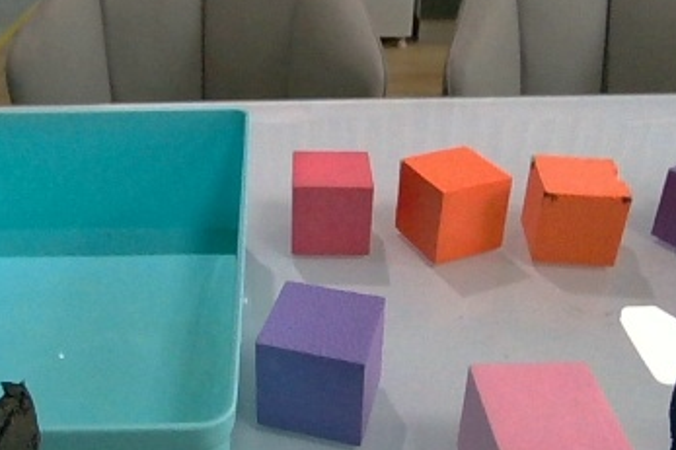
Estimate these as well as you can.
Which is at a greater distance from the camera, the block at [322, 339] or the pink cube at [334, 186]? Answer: pink cube
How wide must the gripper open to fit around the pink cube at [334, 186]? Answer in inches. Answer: 2.3
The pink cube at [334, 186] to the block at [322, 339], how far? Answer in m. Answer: 0.176
